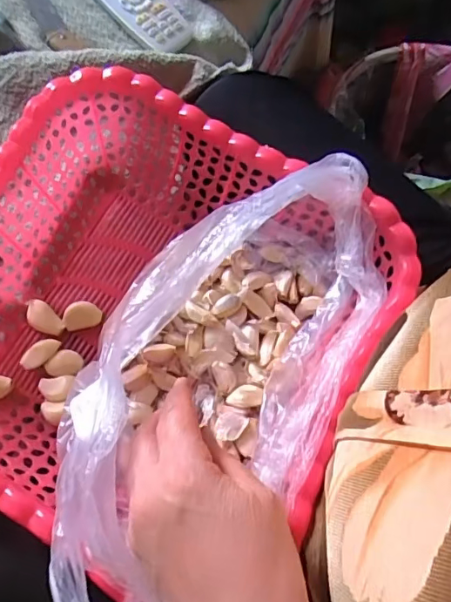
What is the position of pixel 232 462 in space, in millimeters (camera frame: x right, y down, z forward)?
(3, 83, 264)

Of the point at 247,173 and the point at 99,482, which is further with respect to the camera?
the point at 247,173

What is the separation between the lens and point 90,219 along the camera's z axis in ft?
1.44

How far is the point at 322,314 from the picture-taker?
14.85 inches

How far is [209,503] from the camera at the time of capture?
22.3 cm

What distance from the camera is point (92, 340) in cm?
40.4

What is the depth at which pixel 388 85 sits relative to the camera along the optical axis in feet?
2.50

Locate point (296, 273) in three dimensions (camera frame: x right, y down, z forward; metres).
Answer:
(0.058, -0.023, 0.423)

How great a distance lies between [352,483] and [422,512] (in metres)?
0.04

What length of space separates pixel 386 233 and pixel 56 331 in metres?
0.27

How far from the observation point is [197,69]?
18.61 inches

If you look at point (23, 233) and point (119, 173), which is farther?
point (119, 173)

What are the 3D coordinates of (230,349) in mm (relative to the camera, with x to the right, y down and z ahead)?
(3, 38, 401)

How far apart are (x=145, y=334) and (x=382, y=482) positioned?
144 mm

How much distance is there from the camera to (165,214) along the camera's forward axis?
451 millimetres

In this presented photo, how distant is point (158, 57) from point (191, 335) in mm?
266

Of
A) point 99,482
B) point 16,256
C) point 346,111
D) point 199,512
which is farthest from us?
point 346,111

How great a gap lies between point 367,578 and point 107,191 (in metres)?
0.36

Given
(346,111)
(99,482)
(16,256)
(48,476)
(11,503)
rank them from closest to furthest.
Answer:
1. (99,482)
2. (11,503)
3. (48,476)
4. (16,256)
5. (346,111)

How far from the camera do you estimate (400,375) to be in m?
0.26

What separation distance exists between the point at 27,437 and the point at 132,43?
394 mm

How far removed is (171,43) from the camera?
19.36 inches

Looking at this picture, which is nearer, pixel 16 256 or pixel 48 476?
pixel 48 476
